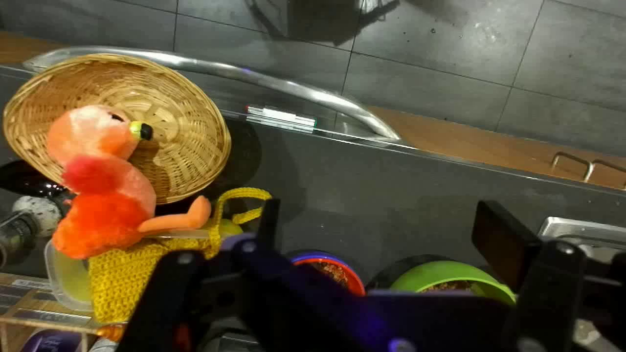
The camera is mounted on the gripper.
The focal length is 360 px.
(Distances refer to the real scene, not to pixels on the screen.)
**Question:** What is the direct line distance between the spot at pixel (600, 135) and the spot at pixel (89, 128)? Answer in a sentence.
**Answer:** The distance is about 163.8 centimetres.

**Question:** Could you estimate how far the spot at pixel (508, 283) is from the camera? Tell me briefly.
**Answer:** 13.5 centimetres, roughly.

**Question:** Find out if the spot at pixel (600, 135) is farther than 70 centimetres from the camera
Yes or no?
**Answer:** Yes.

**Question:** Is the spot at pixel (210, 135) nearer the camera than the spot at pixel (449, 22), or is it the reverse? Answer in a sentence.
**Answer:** That's the spot at pixel (210, 135).

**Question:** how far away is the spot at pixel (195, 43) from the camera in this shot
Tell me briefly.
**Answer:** Close to 120.4 centimetres.

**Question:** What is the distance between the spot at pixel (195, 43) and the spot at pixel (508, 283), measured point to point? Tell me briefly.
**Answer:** Somewhere around 126.5 centimetres.

